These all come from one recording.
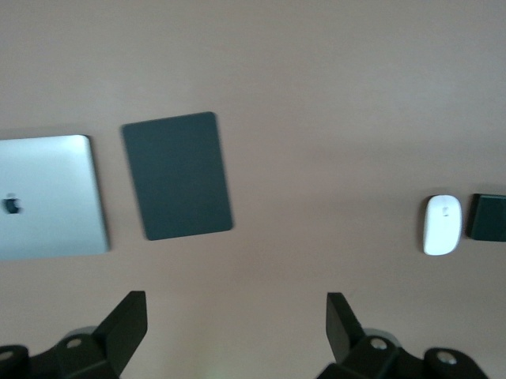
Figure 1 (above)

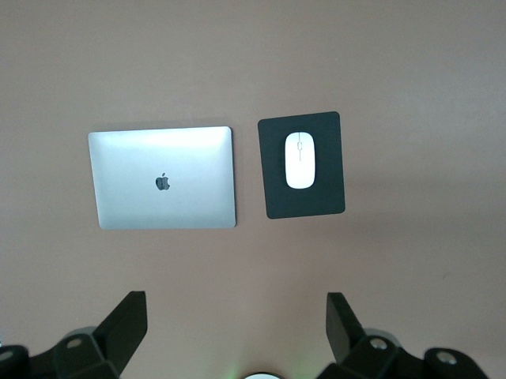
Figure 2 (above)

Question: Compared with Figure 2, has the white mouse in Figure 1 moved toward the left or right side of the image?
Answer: Right

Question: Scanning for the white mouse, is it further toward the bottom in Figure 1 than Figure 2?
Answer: Yes

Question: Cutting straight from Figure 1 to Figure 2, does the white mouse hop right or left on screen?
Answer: Left

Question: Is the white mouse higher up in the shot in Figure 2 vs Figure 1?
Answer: Yes

